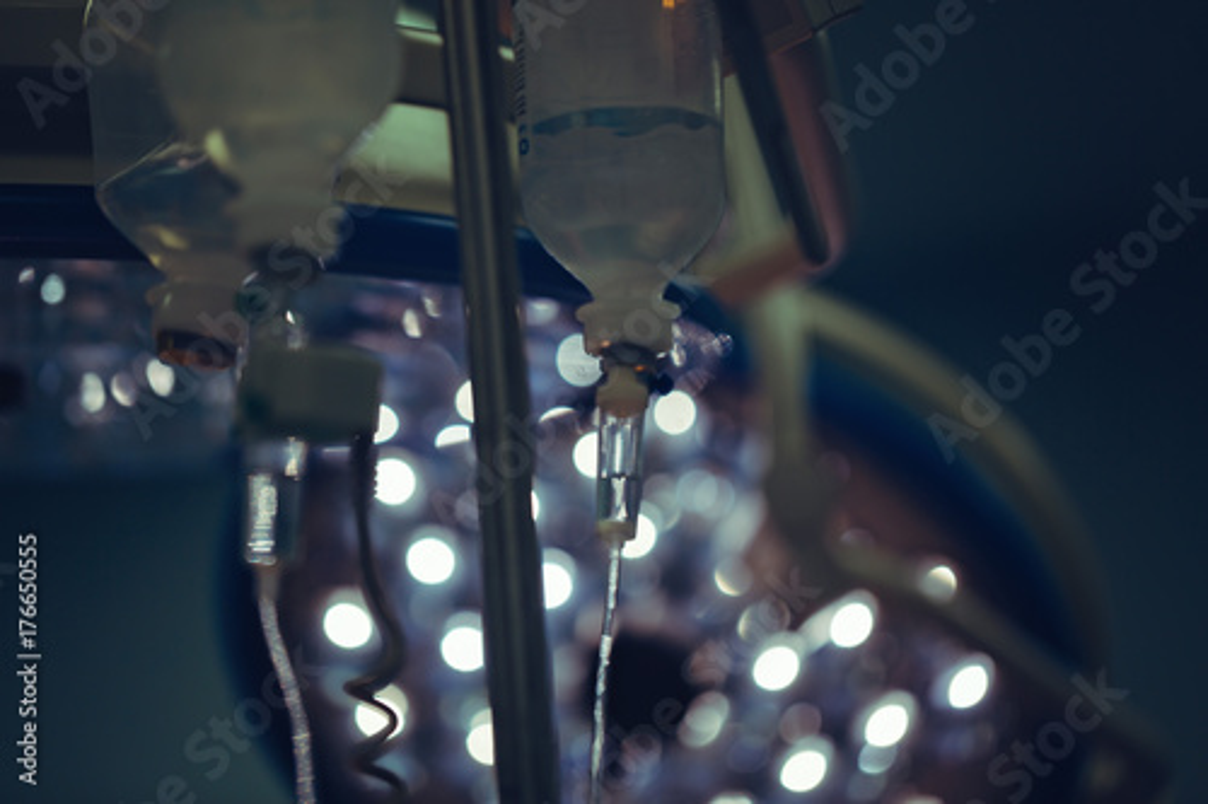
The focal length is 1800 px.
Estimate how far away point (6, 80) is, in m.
0.701
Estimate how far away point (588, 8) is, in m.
0.840
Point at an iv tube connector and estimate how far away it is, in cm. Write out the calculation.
Position in the image: (622, 440)
Edge pixels: (614, 544), (629, 348)
Apparent span = √((629 - 614)² + (544 - 348)²) = 197 px
Actual span ≈ 8.0 cm
Depth = focal length · actual span / apparent span = 1800 · 8.0 / 197 = 73.1 cm
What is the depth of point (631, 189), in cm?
83.1
